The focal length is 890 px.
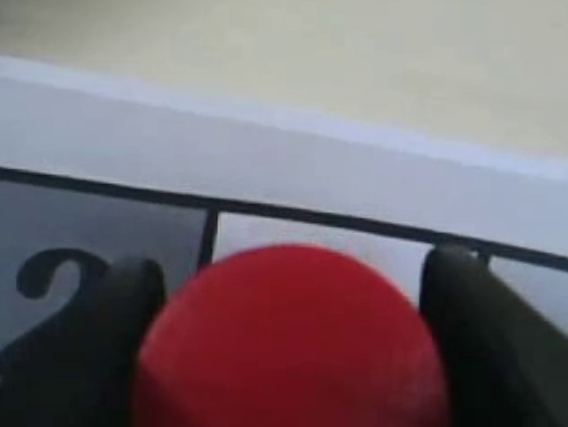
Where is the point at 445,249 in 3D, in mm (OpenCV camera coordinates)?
(21, 5, 120)

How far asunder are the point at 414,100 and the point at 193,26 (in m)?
0.041

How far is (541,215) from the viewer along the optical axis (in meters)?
0.151

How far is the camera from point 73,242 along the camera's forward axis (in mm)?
154

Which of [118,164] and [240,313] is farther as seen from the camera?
[118,164]

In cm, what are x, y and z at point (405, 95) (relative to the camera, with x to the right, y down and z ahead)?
(2.1, -2.0, 15.4)

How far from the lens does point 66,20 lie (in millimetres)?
158

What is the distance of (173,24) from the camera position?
15.7 cm

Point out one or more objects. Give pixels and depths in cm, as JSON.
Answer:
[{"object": "board", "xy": [403, 166], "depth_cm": 15.3}]

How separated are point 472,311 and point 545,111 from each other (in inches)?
2.60

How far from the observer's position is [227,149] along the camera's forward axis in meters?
0.154

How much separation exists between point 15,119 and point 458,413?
0.093 m

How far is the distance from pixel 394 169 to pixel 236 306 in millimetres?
58

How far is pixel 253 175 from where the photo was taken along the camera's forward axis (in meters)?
0.154

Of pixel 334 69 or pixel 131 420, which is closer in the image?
pixel 131 420

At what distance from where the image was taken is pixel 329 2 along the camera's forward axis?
0.157m

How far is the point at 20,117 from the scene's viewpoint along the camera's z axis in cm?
15.6

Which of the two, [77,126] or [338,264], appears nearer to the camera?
[338,264]
